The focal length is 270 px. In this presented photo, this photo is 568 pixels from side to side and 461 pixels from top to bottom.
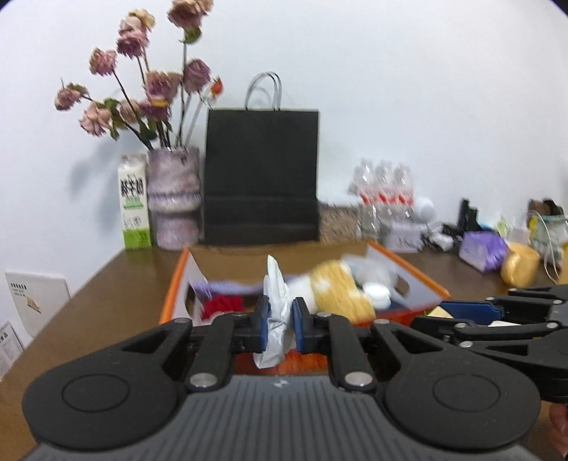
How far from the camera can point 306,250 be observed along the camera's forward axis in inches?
17.90

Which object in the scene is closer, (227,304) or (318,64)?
(227,304)

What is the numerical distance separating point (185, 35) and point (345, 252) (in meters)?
0.50

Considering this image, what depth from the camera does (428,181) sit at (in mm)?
726

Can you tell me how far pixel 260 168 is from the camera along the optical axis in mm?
565

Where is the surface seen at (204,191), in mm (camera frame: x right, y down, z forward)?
(-171, -103, 565)

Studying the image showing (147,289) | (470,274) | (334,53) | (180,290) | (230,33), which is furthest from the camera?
(334,53)

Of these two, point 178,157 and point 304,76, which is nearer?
point 178,157

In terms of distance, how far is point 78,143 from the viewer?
582 millimetres

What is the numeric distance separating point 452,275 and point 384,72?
57.9 cm

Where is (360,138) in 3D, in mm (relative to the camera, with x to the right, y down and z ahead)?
(215, -274, 671)

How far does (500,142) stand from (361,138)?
0.63 metres

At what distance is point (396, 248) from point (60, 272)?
3.542 feet

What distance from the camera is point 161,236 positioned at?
1.941 ft

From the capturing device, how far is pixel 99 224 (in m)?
0.66

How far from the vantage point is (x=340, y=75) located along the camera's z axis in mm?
612

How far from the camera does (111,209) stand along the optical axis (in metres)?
0.66

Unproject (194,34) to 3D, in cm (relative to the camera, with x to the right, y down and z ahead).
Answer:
(-15.3, -35.5, 34.2)

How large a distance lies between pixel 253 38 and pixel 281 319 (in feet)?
2.36

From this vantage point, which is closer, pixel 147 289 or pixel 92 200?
pixel 147 289

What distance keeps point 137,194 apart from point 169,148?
0.474ft

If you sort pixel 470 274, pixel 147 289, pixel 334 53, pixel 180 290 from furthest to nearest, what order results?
1. pixel 334 53
2. pixel 470 274
3. pixel 147 289
4. pixel 180 290

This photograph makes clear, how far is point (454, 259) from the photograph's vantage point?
0.57m
